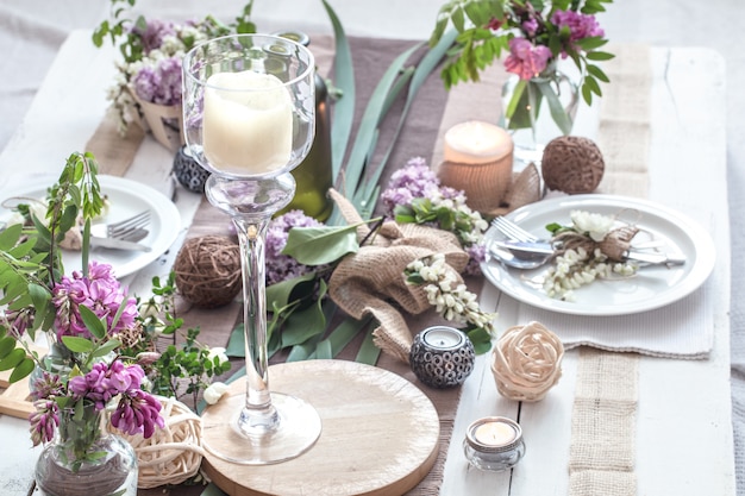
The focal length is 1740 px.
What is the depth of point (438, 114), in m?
2.297
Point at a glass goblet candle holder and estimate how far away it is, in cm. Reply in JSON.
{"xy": [251, 188], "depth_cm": 156.2}
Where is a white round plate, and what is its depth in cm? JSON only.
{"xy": [612, 290], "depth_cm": 190.6}
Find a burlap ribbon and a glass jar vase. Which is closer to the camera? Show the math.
Burlap ribbon: pixel (387, 276), depth ≈ 187.5 cm
Glass jar vase: pixel (538, 111), depth ≈ 212.6 cm
Comparison: 187.5 < 212.6
Answer: burlap ribbon
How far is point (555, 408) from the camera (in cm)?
176.6
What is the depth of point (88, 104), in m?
2.330
